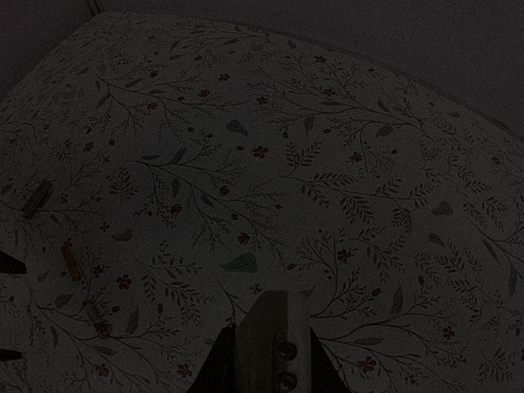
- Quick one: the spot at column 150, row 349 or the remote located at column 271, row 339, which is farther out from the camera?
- the spot at column 150, row 349
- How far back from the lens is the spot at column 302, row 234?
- about 264 millimetres
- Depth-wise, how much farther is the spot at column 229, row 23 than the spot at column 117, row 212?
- about 162 millimetres
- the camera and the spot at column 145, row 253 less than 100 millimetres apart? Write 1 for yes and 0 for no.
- 0
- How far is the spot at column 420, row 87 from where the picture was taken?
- about 354 millimetres
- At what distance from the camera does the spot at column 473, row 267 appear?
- about 236 millimetres
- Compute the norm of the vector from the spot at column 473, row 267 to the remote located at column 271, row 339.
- about 287 millimetres
